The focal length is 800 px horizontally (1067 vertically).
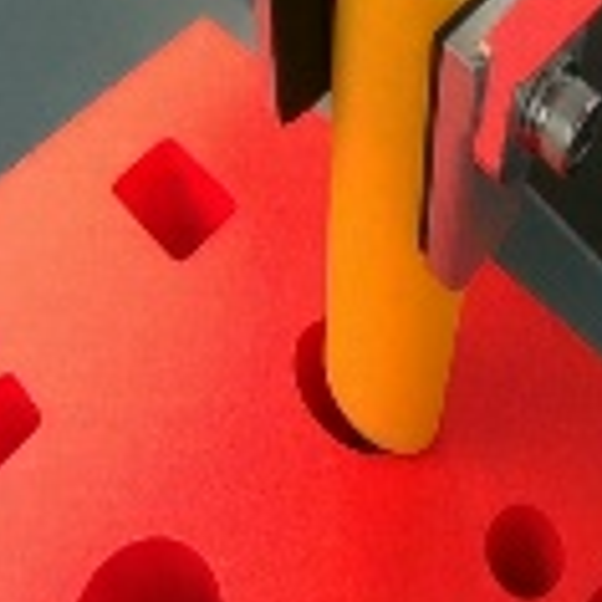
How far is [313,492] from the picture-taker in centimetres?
19.4

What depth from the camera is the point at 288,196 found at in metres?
0.240

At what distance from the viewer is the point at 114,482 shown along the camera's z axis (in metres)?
0.200

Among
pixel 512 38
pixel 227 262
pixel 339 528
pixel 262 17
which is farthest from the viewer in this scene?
pixel 227 262

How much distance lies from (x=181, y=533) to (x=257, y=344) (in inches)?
1.73

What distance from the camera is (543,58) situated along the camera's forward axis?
104 millimetres

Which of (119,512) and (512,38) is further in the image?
(119,512)

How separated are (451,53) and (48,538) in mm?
136

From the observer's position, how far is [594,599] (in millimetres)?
179

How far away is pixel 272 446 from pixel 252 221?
0.189 feet

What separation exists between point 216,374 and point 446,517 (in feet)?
0.218

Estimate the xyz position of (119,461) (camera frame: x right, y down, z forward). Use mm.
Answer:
(-45, 30, 203)

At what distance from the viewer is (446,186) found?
4.86 inches

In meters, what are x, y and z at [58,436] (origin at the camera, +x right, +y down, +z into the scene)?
(-0.062, 0.026, 0.208)

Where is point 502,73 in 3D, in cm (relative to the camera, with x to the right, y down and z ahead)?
(2.7, -2.3, 10.6)

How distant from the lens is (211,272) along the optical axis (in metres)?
0.229

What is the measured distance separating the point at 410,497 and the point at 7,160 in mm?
215

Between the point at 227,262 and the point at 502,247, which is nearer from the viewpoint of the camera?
the point at 227,262

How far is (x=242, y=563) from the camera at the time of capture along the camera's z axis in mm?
188

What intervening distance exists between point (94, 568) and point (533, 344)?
118 millimetres

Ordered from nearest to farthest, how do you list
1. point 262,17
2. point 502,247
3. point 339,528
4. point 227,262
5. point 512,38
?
point 512,38 → point 262,17 → point 339,528 → point 227,262 → point 502,247

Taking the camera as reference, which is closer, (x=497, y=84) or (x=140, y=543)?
(x=497, y=84)

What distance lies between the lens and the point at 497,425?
0.651ft
